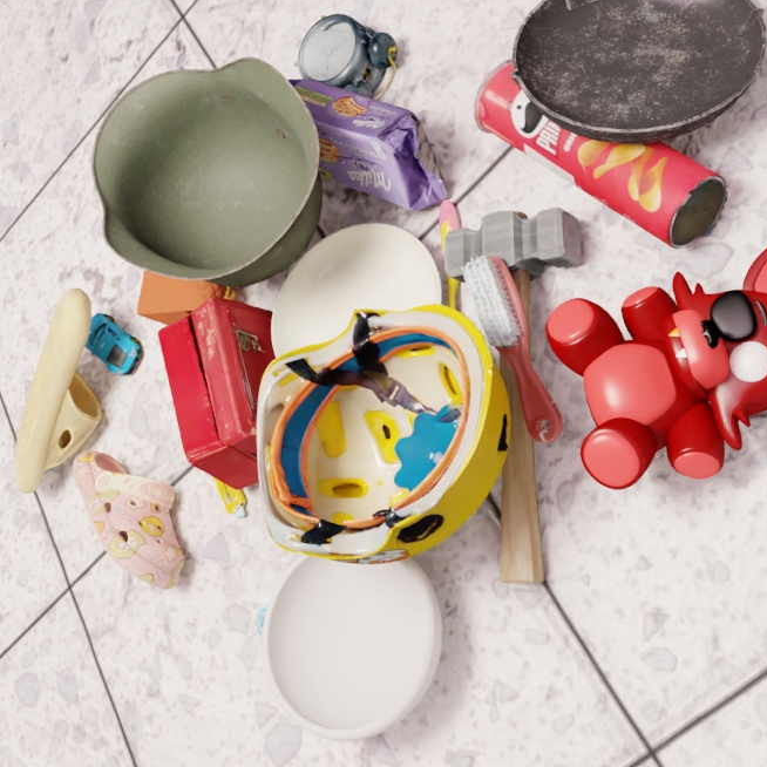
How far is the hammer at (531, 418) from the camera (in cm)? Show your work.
Opposite edges: (512, 210), (512, 584)
Actual size across the line of sight ≈ 32.5 cm
Size in pixels = 584 − 210 = 374 px
Focal length ≈ 1080 px
Distance from the camera = focal length × actual size ÷ size in pixels = 1080 × 32.5 ÷ 374 = 93.9 cm
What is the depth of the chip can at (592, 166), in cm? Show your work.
Opposite edges: (480, 87), (715, 222)
Actual size across the line of sight ≈ 23.1 cm
Size in pixels = √((715 − 480)² + (222 − 87)²) = 271 px
Distance from the camera = focal length × actual size ÷ size in pixels = 1080 × 23.1 ÷ 271 = 92.1 cm
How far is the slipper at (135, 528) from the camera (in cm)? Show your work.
Opposite edges: (108, 455), (161, 588)
Actual size across the line of sight ≈ 15.3 cm
Size in pixels = √((161 − 108)² + (588 − 455)²) = 143 px
Distance from the camera = focal length × actual size ÷ size in pixels = 1080 × 15.3 ÷ 143 = 115.6 cm
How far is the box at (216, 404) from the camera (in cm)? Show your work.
Opposite edges: (219, 296), (219, 480)
Actual size across the line of sight ≈ 18.4 cm
Size in pixels = 480 − 296 = 184 px
Distance from the camera = focal length × actual size ÷ size in pixels = 1080 × 18.4 ÷ 184 = 108.0 cm
